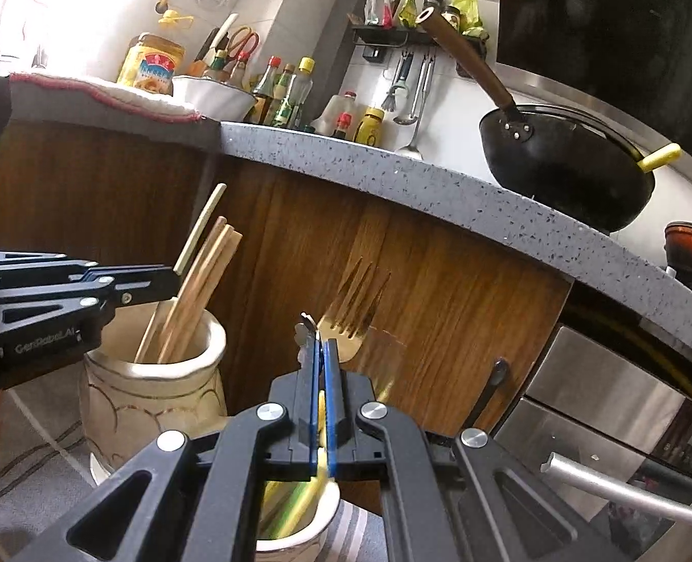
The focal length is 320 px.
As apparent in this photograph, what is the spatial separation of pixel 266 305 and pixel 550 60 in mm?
878

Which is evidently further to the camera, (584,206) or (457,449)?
(584,206)

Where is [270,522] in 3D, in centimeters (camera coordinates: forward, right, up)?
(11.0, -3.1, -11.0)

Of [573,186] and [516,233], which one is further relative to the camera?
[573,186]

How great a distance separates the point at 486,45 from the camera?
2.134ft

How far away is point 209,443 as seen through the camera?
0.07 metres

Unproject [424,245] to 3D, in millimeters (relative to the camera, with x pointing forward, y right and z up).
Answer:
(288, 73, 33)

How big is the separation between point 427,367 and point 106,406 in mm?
270

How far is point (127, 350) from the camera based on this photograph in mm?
158

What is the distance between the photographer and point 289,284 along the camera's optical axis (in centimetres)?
36.5

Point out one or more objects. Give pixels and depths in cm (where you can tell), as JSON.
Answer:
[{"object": "cream crock", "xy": [151, 398], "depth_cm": 11.6}, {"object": "speckled bench", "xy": [424, 183], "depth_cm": 25.5}, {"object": "gold fork", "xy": [352, 305], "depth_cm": 17.5}, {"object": "yellow-green utensil", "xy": [322, 421]}]

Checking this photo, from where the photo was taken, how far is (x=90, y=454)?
166 mm

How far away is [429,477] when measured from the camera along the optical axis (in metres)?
0.06

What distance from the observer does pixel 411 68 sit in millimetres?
744

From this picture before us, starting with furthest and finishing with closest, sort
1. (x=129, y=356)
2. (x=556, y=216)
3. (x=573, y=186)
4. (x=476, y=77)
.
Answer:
(x=573, y=186)
(x=476, y=77)
(x=556, y=216)
(x=129, y=356)

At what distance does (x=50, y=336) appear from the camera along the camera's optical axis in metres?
0.07

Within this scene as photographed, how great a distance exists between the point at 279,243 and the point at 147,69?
62.3 centimetres

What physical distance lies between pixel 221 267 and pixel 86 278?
0.08 m
